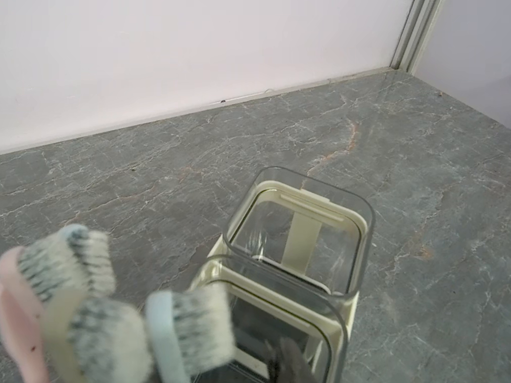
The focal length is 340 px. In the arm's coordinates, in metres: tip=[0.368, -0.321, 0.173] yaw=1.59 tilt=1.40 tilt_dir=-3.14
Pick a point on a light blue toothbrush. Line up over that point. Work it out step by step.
Light blue toothbrush: pixel (170, 358)
Where the gripper would land: (214, 361)
Error right in the image ≈ -0.010 m
Error up in the image ≈ -0.012 m
Image right, in the arm's axes = (cos(yaw), sin(yaw)) = (cos(1.59), sin(1.59)) = (-0.019, 1.000)
Image up, in the arm's axes = (-sin(yaw), cos(yaw)) = (-1.000, -0.019)
Move = error right × image right + error up × image up = -0.010 × (-0.019, 1.000) + (-0.012) × (-1.000, -0.019) = (0.012, -0.010) m
Target = tip + move = (0.368, -0.321) + (0.012, -0.010) = (0.380, -0.331) m
Length of the move = √(0.012² + (-0.010)²) = 0.016 m
Already lined up (within 0.02 m)? 0.016 < 0.02, so yes
